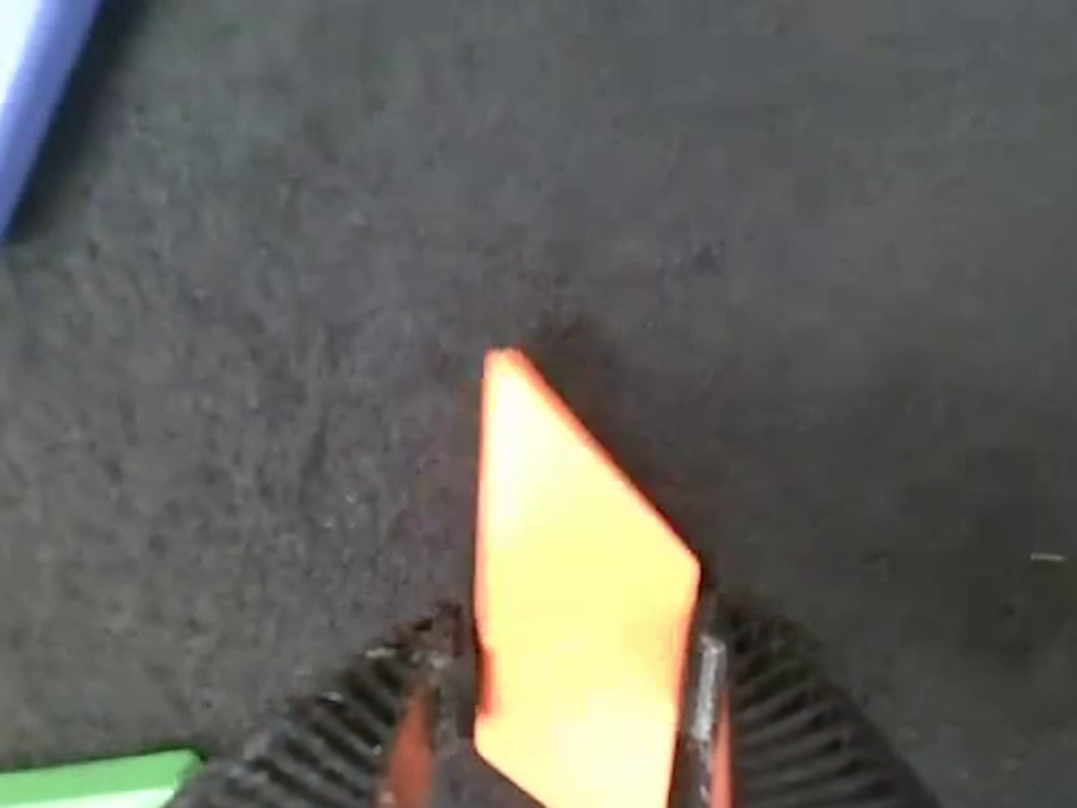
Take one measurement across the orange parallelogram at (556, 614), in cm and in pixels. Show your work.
True size ≈ 2.7 cm
Endpoints: (477, 612), (694, 620)
Size in the image = sqrt((694 - 477)^2 + (620 - 612)^2) = 217 px
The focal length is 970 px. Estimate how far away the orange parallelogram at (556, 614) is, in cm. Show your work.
Distance from the camera = focal length * true size / size in the image = 970 * 2.7 / 217 = 12.1 cm
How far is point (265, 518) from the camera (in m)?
0.120
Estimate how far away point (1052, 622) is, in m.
0.122
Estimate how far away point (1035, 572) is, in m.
0.120
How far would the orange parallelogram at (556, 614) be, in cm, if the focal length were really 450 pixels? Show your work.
Distance from the camera = focal length * true size / size in the image = 450 * 2.7 / 217 = 5.6 cm
